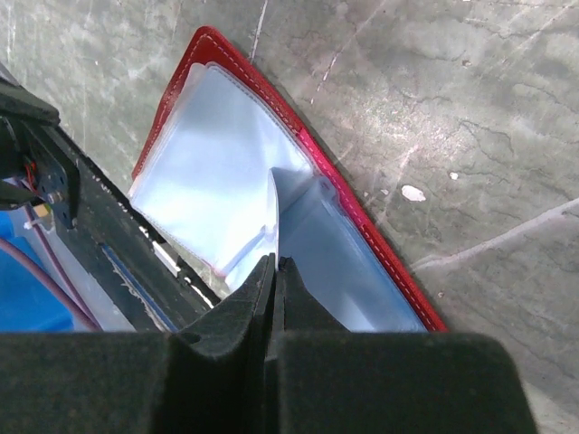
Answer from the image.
greater camera distance (the spot at <316, 268>, the spot at <125, 252>)	the spot at <125, 252>
the spot at <267, 260> or the spot at <53, 98> in front	the spot at <267, 260>
sensor-to-spot at <216, 221> distance	20 centimetres
